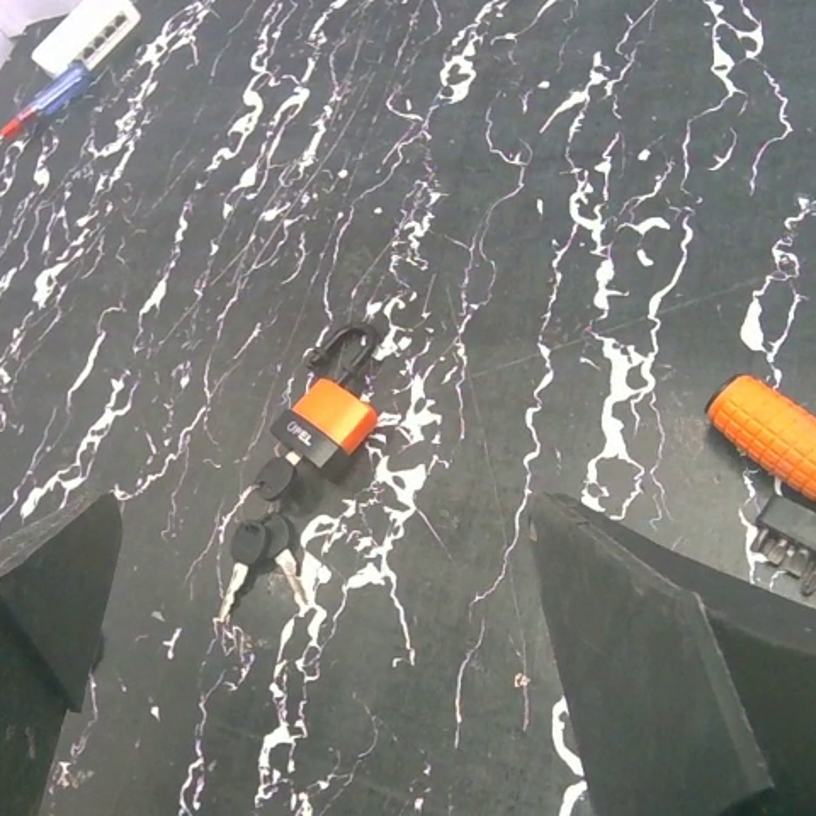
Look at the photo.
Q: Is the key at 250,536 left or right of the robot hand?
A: Left, that's it.
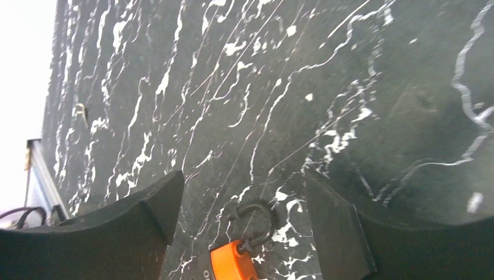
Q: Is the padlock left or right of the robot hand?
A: Left, that's it.
